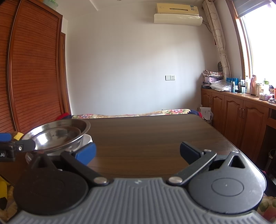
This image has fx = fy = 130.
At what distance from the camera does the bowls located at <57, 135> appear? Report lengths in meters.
Approx. 0.235 meters.
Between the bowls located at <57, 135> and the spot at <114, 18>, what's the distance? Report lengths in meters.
Approx. 2.520 meters.
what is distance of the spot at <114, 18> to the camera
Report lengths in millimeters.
Approx. 1924 millimeters.
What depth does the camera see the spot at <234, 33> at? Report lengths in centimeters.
Approx. 124.8 centimeters.
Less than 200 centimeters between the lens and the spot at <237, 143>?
Yep.
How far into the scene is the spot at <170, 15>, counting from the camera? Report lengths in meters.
Approx. 1.668 meters.
